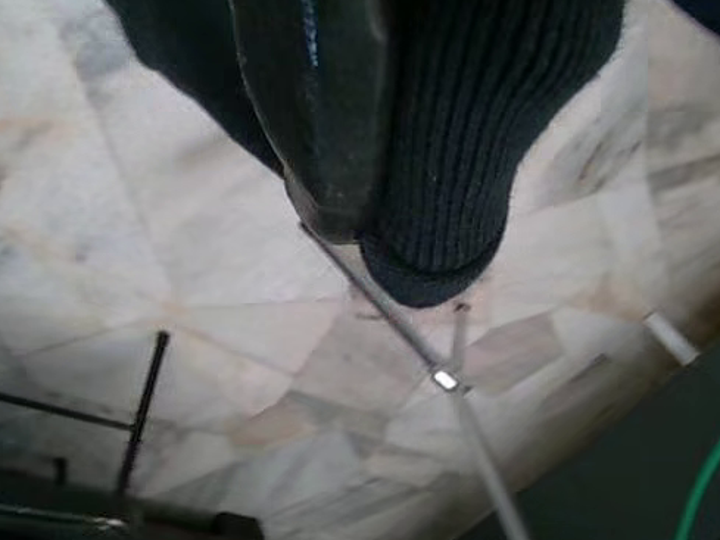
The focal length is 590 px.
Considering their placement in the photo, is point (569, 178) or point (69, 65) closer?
point (69, 65)

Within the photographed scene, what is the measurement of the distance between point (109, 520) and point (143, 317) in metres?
0.372

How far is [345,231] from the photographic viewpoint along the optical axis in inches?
3.35

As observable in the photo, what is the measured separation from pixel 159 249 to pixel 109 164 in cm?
17.0

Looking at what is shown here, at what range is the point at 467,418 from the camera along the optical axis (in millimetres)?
863

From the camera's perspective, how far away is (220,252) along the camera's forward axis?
3.456ft

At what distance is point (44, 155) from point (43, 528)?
0.536 m

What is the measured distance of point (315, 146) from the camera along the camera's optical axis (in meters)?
0.068

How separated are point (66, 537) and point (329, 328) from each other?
60.0cm

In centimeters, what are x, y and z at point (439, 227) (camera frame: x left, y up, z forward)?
(-1.1, 0.6, 7.7)

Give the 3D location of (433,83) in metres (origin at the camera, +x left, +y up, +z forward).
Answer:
(-0.008, 0.020, 0.063)

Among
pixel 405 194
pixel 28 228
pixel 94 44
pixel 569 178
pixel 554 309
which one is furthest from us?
pixel 554 309

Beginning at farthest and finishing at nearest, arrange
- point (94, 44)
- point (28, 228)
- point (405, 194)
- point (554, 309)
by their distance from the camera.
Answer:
point (554, 309)
point (28, 228)
point (94, 44)
point (405, 194)

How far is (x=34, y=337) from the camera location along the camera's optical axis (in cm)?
105.0

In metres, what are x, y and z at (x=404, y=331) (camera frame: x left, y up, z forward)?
(-0.074, -0.101, 0.961)

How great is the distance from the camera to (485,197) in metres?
0.073

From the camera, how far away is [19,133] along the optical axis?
85.3cm

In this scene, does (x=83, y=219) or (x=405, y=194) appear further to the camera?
(x=83, y=219)

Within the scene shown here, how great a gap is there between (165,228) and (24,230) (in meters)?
0.213

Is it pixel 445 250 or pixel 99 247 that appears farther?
pixel 99 247

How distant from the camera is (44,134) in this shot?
0.863m

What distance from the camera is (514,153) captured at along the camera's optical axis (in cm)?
7.1

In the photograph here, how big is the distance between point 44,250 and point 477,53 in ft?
3.418
